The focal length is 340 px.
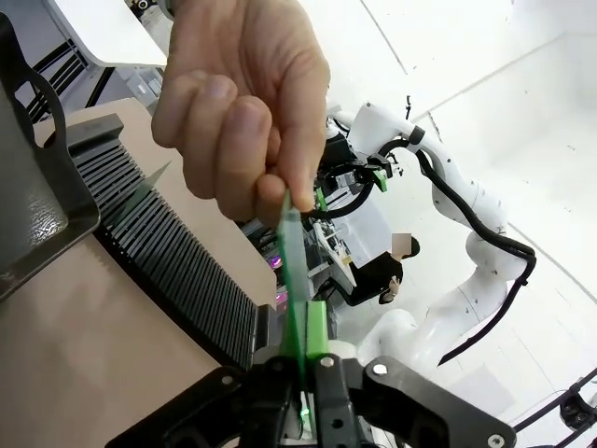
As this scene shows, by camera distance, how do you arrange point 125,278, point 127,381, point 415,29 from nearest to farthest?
point 127,381
point 125,278
point 415,29

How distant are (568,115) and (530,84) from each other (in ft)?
2.81

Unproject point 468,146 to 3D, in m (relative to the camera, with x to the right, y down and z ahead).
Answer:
(2.322, -1.130, 4.123)

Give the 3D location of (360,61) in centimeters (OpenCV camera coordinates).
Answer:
(71.5, -193.3, 353.0)

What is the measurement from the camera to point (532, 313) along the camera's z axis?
2433 mm

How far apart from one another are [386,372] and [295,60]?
0.15 meters

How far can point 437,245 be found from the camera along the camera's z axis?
13.088 ft

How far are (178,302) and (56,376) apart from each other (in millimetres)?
217

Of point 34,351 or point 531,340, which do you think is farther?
point 531,340

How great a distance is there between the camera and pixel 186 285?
0.48 meters

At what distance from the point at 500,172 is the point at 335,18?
296.9 cm

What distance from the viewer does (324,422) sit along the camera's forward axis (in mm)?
78

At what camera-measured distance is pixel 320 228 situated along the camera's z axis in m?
2.59

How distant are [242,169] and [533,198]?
424.8 centimetres

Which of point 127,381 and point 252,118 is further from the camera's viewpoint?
point 127,381

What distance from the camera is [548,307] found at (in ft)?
7.71

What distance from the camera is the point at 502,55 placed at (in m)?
3.44

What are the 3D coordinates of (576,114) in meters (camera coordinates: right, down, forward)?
(4.067, -1.673, 3.517)

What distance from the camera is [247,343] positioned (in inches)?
21.22

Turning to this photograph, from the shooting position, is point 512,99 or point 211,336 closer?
point 211,336

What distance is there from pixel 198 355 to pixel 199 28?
1.344 feet

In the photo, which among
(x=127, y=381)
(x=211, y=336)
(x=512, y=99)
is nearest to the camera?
(x=127, y=381)

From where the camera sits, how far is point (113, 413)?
259mm
